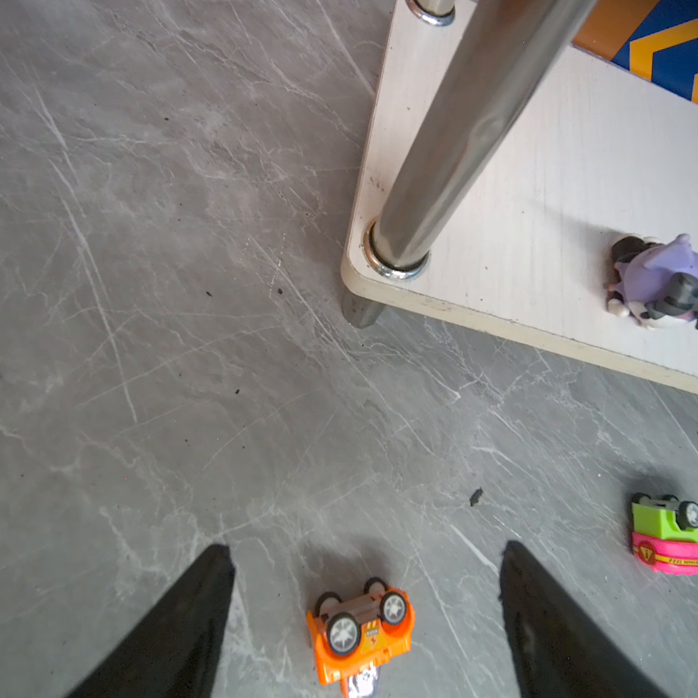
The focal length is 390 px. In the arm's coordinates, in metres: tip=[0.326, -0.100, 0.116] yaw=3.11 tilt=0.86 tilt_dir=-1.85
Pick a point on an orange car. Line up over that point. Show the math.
Orange car: at (360, 631)
Where the gripper would land: (302, 535)
Gap right in the image ~ 0.020 m
Gap up in the image ~ -0.031 m
Image right, in the arm's axes = (cos(yaw), sin(yaw)) = (cos(3.11), sin(3.11)) = (-1.000, 0.032)
Image up, in the arm's axes = (-sin(yaw), cos(yaw)) = (-0.032, -1.000)
Move = gap right * image right + gap up * image up = 0.020 * (-1.000, 0.032) + (-0.031) * (-0.032, -1.000) = (-0.019, 0.032) m
Goal = tip + move = (0.326, -0.100) + (-0.019, 0.032) = (0.307, -0.068) m
Distance to move = sqrt((-0.019)**2 + 0.032**2) = 0.037 m
Lined up before the move (within 0.02 m)? 0.037 >= 0.02, so no
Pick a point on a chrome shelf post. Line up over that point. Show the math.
Chrome shelf post: at (462, 132)
Where the gripper would land: (302, 535)
Gap right in the image ~ 0.020 m
Gap up in the image ~ 0.104 m
Image right, in the arm's axes = (cos(yaw), sin(yaw)) = (cos(3.11), sin(3.11)) = (-1.000, 0.032)
Image up, in the arm's axes = (-sin(yaw), cos(yaw)) = (-0.032, -1.000)
Move = gap right * image right + gap up * image up = 0.020 * (-1.000, 0.032) + 0.104 * (-0.032, -1.000) = (-0.023, -0.103) m
Goal = tip + move = (0.326, -0.100) + (-0.023, -0.103) = (0.303, -0.203) m
Distance to move = sqrt((-0.023)**2 + (-0.103)**2) = 0.106 m
Lined up before the move (within 0.02 m)? 0.106 >= 0.02, so no
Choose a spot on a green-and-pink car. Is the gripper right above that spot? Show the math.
Green-and-pink car: at (680, 536)
Where the gripper would land: (302, 535)
Gap right in the image ~ 0.204 m
Gap up in the image ~ -0.005 m
Image right, in the arm's axes = (cos(yaw), sin(yaw)) = (cos(3.11), sin(3.11)) = (-1.000, 0.032)
Image up, in the arm's axes = (-sin(yaw), cos(yaw)) = (-0.032, -1.000)
Move = gap right * image right + gap up * image up = 0.204 * (-1.000, 0.032) + (-0.005) * (-0.032, -1.000) = (-0.204, 0.012) m
Goal = tip + move = (0.326, -0.100) + (-0.204, 0.012) = (0.122, -0.088) m
Distance to move = sqrt((-0.204)**2 + 0.012**2) = 0.204 m
Lined up (within 0.02 m)? 0.204 >= 0.02, so no
